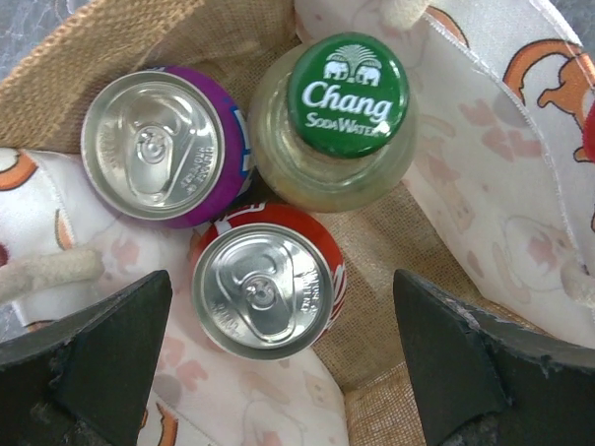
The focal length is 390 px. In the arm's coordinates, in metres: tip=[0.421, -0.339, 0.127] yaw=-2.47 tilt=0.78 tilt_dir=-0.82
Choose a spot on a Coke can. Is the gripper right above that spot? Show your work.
Coke can: at (270, 281)
Going straight down, the gripper lands at: (279, 275)
Gap right in the picture: about -0.003 m
Gap up in the picture: about 0.000 m
Picture right, in the arm's axes = (cos(yaw), sin(yaw)) = (cos(-2.47), sin(-2.47)) = (-0.783, -0.622)
Picture up, in the arm's axes = (-sin(yaw), cos(yaw)) = (0.622, -0.783)
Move = gap right * picture right + gap up * picture up = -0.003 * (-0.783, -0.622) + 0.000 * (0.622, -0.783) = (0.002, 0.002) m
Goal = tip + move = (0.421, -0.339) + (0.002, 0.002) = (0.423, -0.337) m
Length of the move = sqrt(0.002^2 + 0.002^2) = 0.003 m
Lined up (within 0.02 m)? 0.003 < 0.02, so yes
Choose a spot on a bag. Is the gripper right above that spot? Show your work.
Bag: at (493, 223)
Going straight down, the gripper lands at: (279, 275)
Gap right in the picture: about 0.095 m
Gap up in the picture: about 0.017 m
Picture right, in the arm's axes = (cos(yaw), sin(yaw)) = (cos(-2.47), sin(-2.47)) = (-0.783, -0.622)
Picture up, in the arm's axes = (-sin(yaw), cos(yaw)) = (0.622, -0.783)
Move = gap right * picture right + gap up * picture up = 0.095 * (-0.783, -0.622) + 0.017 * (0.622, -0.783) = (-0.064, -0.072) m
Goal = tip + move = (0.421, -0.339) + (-0.064, -0.072) = (0.357, -0.411) m
Length of the move = sqrt((-0.064)^2 + (-0.072)^2) = 0.096 m
Lined up (within 0.02 m)? 0.096 >= 0.02, so no
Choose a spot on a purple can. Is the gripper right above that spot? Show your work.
Purple can: at (165, 145)
Going straight down, the gripper lands at: (279, 275)
Gap right in the picture: about -0.040 m
Gap up in the picture: about 0.050 m
Picture right, in the arm's axes = (cos(yaw), sin(yaw)) = (cos(-2.47), sin(-2.47)) = (-0.783, -0.622)
Picture up, in the arm's axes = (-sin(yaw), cos(yaw)) = (0.622, -0.783)
Move = gap right * picture right + gap up * picture up = -0.040 * (-0.783, -0.622) + 0.050 * (0.622, -0.783) = (0.062, -0.014) m
Goal = tip + move = (0.421, -0.339) + (0.062, -0.014) = (0.483, -0.353) m
Length of the move = sqrt(0.062^2 + (-0.014)^2) = 0.064 m
Lined up (within 0.02 m)? 0.064 >= 0.02, so no
